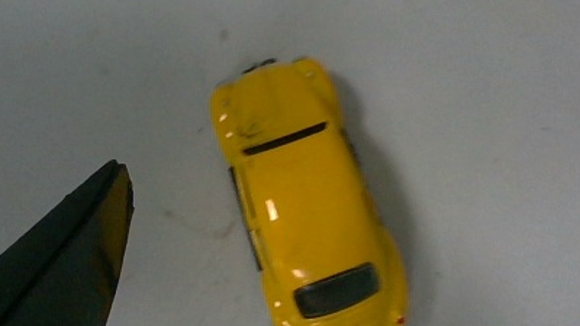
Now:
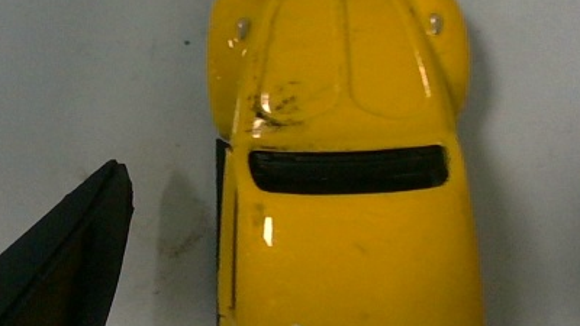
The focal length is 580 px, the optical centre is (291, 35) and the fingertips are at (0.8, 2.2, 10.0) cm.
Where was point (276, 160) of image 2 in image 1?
[254, 148]
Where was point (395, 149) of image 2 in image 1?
[306, 129]
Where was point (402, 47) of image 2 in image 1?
[297, 88]
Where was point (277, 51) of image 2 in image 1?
[242, 106]
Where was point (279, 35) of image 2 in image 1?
[241, 99]
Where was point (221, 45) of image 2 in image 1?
[217, 118]
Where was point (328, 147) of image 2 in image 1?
[275, 137]
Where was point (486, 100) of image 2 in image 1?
[359, 110]
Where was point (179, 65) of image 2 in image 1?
[198, 143]
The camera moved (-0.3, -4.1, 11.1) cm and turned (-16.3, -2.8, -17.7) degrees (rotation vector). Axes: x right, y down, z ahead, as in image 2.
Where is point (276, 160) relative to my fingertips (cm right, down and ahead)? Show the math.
Same point in image 1: (254, 148)
Lens distortion: small
Corrected for the turn = (254, 148) rotated by (16.3, 2.8, 17.7) degrees = (276, -28)
Disparity in y = -28 − 160 = -188 px
Pixels from centre = -28 − 35 = -63 px
Depth = (focal length × move down − pixels from centre × move ahead) ÷ disparity = (580 × (-4.1) − (-63) × 11.1) ÷ (-188) = (-2378 − (-699.3)) ÷ (-188) = -1678.7 ÷ (-188) = 8.9 cm
Right of the camera = (x − centre x) × depth ÷ focal length = (276 − 291) × 8.9 ÷ 580 = -0.2 cm
Down from the camera = (y − centre y) × depth ÷ focal length = (160 − 35) × 8.9 ÷ 580 = 1.9 cm
Offset = (right, down, depth) − fingertips = (-0.2, 1.9, 8.9) − (0.8, 2.2, 10.0) = (-1.0, -0.3, -1.1) cm
Between the fingers? yes
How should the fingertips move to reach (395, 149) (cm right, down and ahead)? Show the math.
Same point in image 1: (306, 129)
Lens distortion: small
Corrected for the turn = (306, 129) rotated by (16.3, 2.8, 17.7) degrees = (330, -30)
Disparity in y = -30 − 149 = -179 px
Pixels from centre = -30 − 35 = -65 px
Depth = (focal length × move down − pixels from centre × move ahead) ÷ disparity = (580 × (-4.1) − (-65) × 11.1) ÷ (-179) = (-2378 − (-721.5)) ÷ (-179) = -1656.5 ÷ (-179) = 9.3 cm
Right of the camera = (x − centre x) × depth ÷ focal length = (395 − 291) × 9.3 ÷ 580 = 1.7 cm
Down from the camera = (y − centre y) × depth ÷ focal length = (149 − 35) × 9.3 ÷ 580 = 1.8 cm
Offset = (right, down, depth) − fingertips = (1.7, 1.8, 9.3) − (0.8, 2.2, 10.0) = (0.9, -0.4, -0.7) cm
Between the fingers? yes
